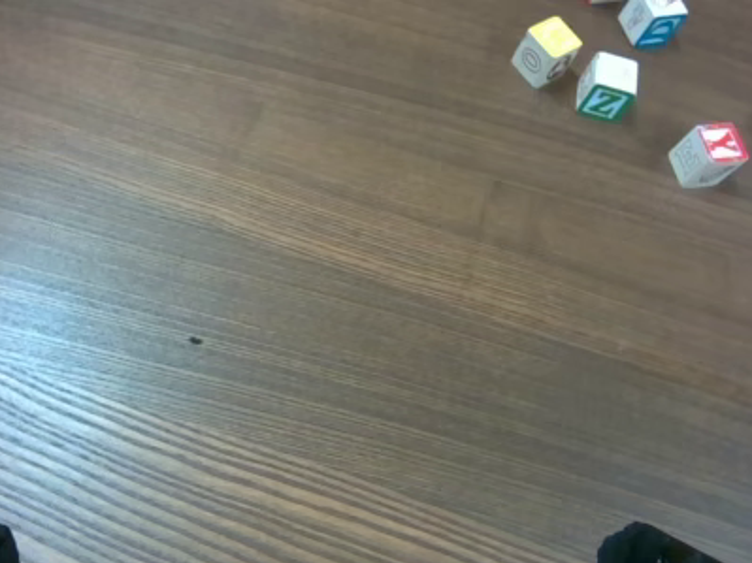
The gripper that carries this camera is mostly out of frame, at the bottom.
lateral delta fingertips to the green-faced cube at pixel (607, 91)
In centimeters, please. About 19.7 cm to the right.
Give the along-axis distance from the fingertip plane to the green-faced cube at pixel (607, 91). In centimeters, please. Looks like 38.2 cm.
